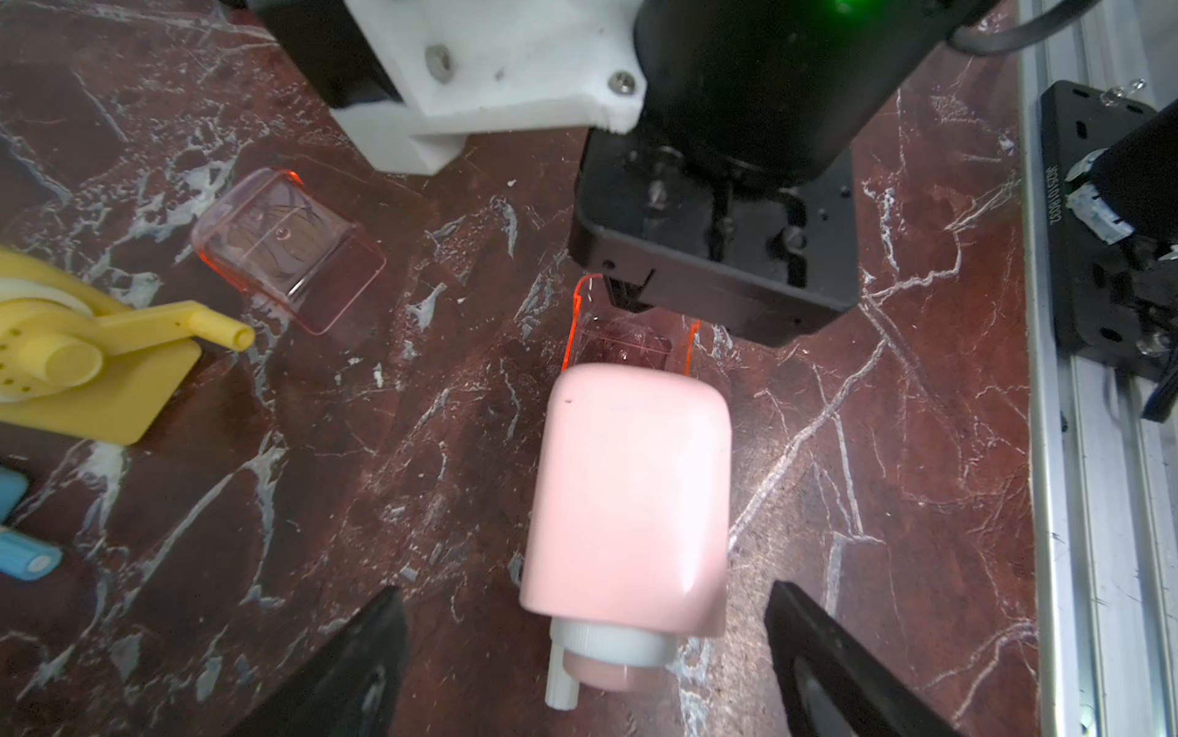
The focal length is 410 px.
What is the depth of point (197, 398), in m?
0.185
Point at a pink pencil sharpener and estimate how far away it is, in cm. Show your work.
Position in the image: (630, 497)
Endpoints: (528, 535), (727, 541)
Size in the image = sqrt((727 - 528)^2 + (541 - 535)^2) = 199 px
True size: about 5.2 cm
Depth = focal length * true size / size in the image = 410 * 5.2 / 199 = 10.7 cm
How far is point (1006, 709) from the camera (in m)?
0.166
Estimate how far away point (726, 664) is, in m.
0.164
